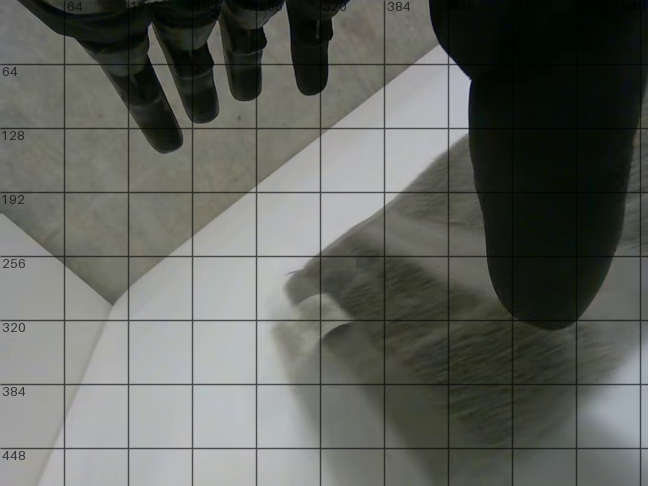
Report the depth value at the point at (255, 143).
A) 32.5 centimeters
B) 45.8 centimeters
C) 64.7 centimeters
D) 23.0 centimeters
C
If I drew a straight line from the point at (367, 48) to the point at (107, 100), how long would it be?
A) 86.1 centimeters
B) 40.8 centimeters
B
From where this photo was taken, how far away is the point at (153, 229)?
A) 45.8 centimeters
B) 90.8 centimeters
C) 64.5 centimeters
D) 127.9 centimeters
C
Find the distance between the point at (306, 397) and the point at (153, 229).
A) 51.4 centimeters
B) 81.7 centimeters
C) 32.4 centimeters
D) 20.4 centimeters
A
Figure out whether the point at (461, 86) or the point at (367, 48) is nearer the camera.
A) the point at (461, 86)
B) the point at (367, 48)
A
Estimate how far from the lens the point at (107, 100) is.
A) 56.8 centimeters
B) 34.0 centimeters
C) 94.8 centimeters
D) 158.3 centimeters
A
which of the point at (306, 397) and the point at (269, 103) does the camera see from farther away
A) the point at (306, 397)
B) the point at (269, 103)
B
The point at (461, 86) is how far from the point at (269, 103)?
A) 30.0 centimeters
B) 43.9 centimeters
A
